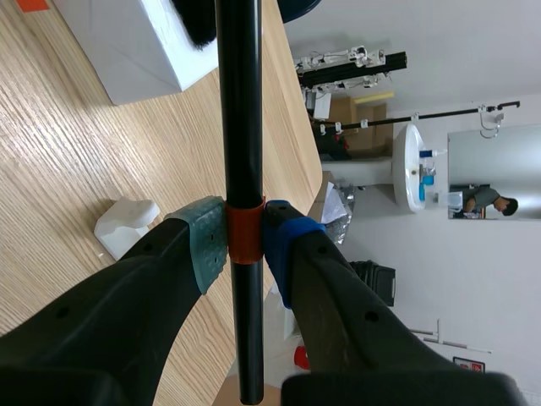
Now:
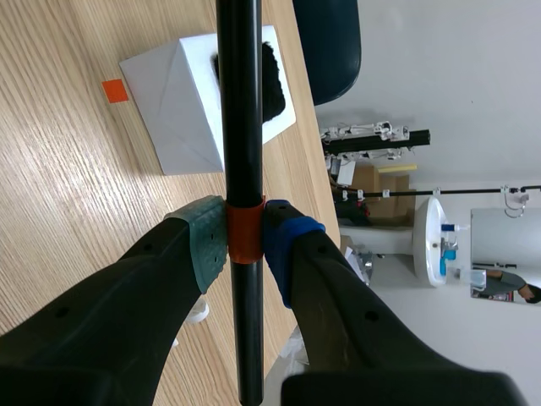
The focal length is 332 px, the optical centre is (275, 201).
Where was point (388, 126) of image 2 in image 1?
[363, 51]
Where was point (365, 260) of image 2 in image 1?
[347, 193]
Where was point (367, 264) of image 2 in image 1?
[349, 197]
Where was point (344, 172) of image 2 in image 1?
[320, 105]
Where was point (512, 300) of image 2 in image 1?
[487, 217]
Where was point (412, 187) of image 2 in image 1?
[390, 115]
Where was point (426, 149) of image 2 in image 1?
[403, 73]
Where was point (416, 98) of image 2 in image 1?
[391, 17]
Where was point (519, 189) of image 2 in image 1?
[496, 107]
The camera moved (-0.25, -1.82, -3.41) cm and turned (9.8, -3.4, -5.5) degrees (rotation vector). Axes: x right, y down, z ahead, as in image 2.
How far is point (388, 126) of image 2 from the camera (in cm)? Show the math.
Match in image 1: (363, 51)
Lens distortion: small
With the camera's turn undone = (363, 51) rotated by (-9.8, 3.4, 5.5) degrees = (390, 122)
Disparity in y = 122 − 126 = -4 px, too small to triangulate
Depth by eye ≈ 179.7 cm
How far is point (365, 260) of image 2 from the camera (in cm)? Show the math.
Match in image 1: (347, 193)
Lens distortion: small
With the camera's turn undone = (347, 193) rotated by (-9.8, 3.4, 5.5) degrees = (367, 259)
Disparity in x = 367 − 365 = 2 px, too small to triangulate
Depth by eye ≈ 227.4 cm
